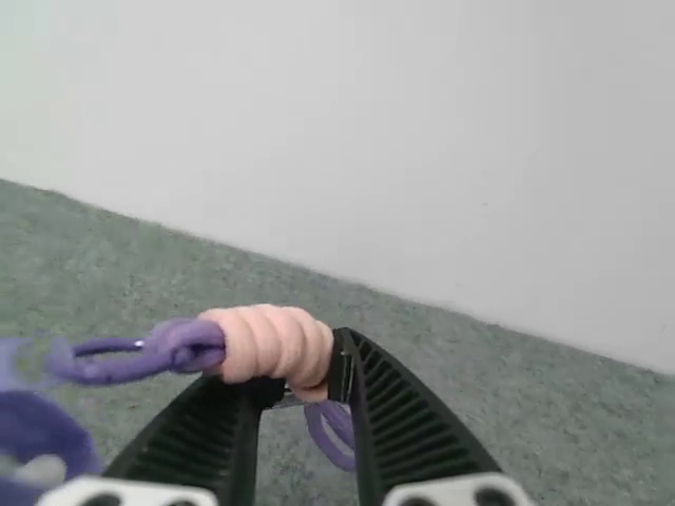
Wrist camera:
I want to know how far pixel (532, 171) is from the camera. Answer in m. 0.409 metres.
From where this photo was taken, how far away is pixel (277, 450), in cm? 32.3 centimetres.
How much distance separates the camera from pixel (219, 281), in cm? 43.2 centimetres.
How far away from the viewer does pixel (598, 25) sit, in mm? 338 millimetres.
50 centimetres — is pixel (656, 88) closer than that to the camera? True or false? True.
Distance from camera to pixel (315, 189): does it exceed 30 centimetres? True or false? True.
